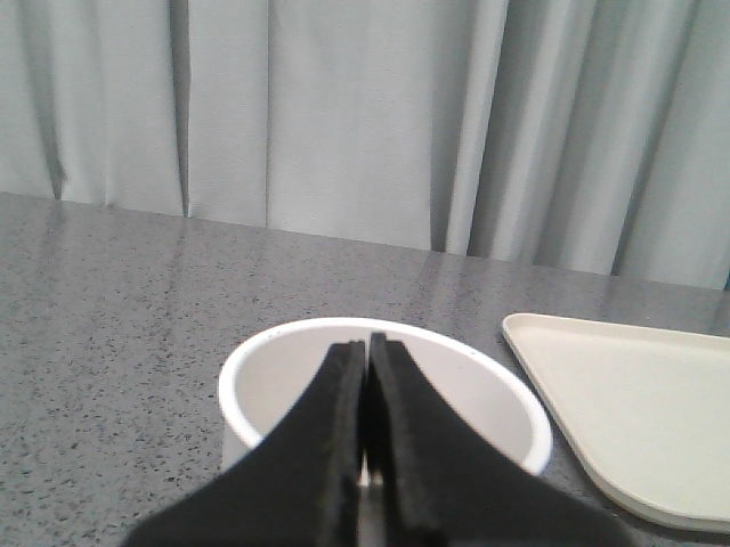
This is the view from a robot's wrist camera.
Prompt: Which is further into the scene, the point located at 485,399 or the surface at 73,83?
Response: surface at 73,83

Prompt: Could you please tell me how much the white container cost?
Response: Sorry, the photo can't tell me that.

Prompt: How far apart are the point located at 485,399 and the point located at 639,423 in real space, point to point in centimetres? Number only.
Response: 20

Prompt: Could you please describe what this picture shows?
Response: A white, round-rimmed container and a flat cream-coloured board or tray sit on a grey speckled surface in front of a pale curtain, with dark, blurry gripper fingers in the foreground.

